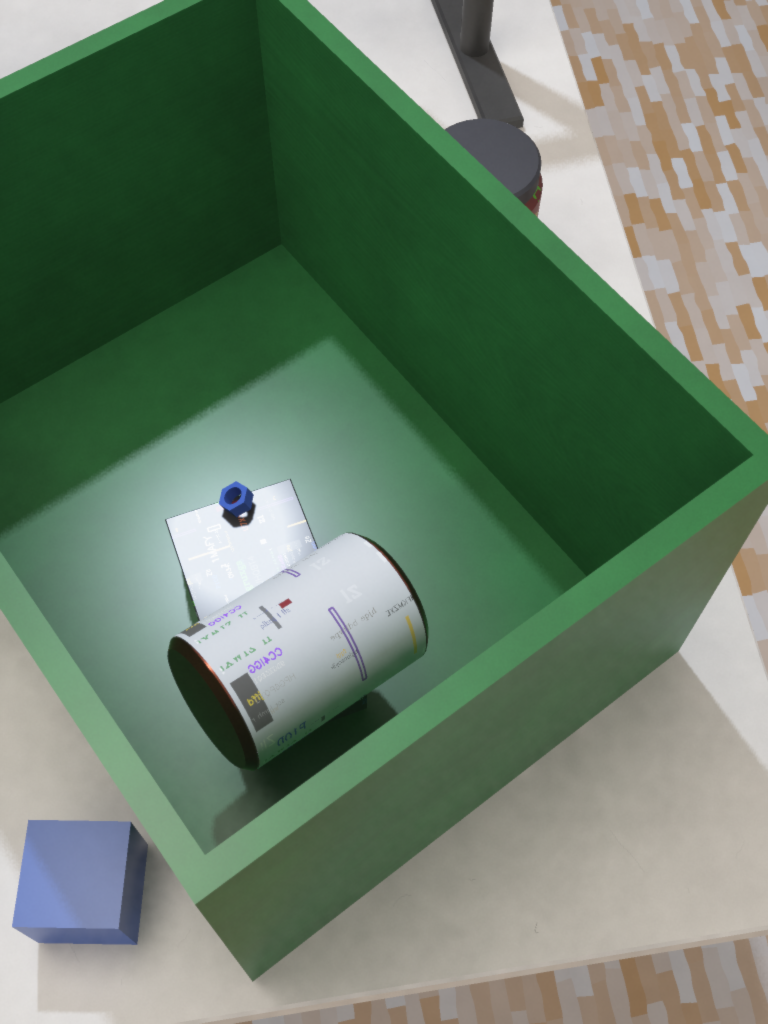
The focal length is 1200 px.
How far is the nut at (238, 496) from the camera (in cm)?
65.8
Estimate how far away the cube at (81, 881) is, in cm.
63.9
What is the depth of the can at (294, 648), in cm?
58.8
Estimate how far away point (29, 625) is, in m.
0.467
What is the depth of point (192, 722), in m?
0.674
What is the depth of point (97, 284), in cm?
74.8
